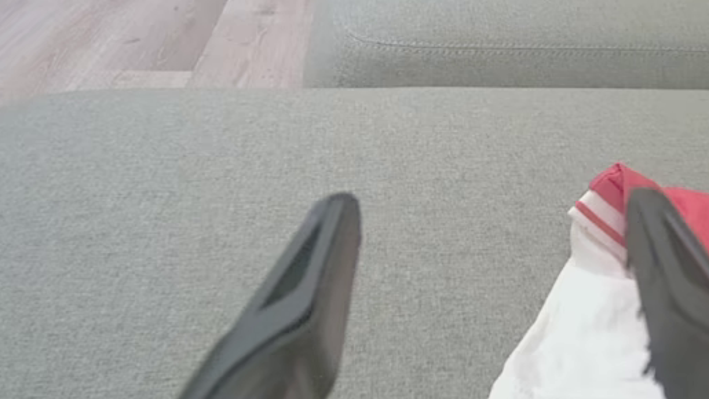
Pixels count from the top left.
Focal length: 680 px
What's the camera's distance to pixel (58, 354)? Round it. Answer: 29 centimetres
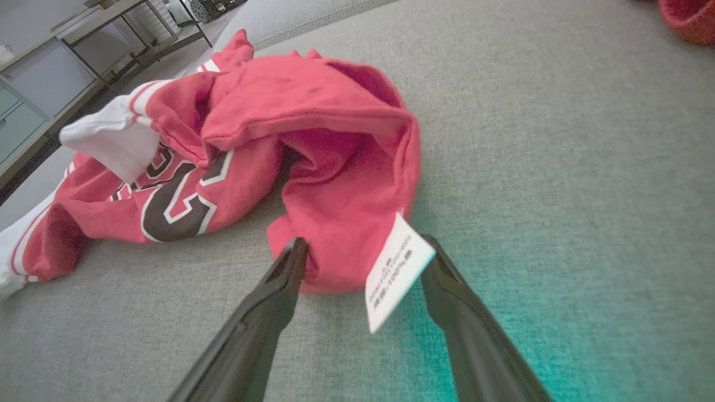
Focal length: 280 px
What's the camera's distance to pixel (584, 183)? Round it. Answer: 11 centimetres
